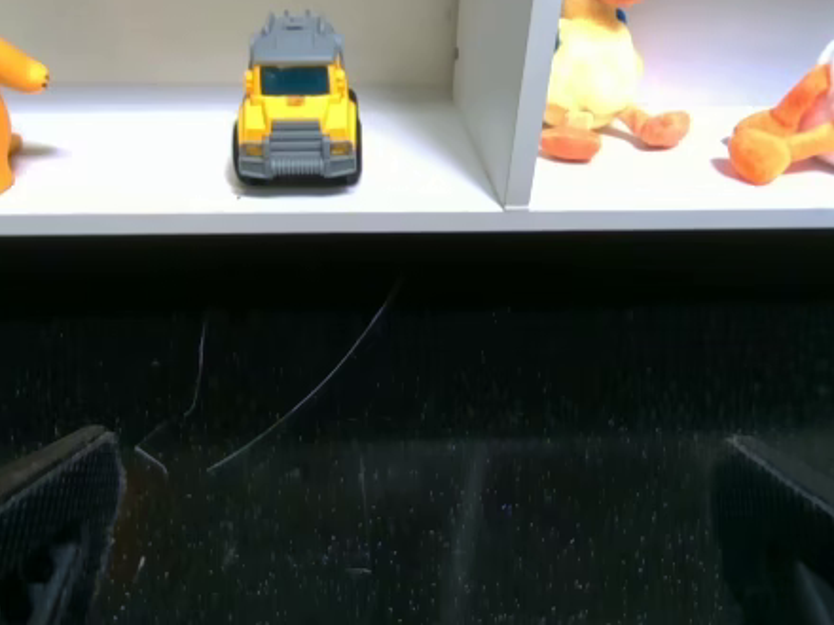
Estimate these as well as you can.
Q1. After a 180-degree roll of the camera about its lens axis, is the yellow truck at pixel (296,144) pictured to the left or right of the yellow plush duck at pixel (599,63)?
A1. right

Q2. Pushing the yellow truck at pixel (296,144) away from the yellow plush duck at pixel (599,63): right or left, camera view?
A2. left

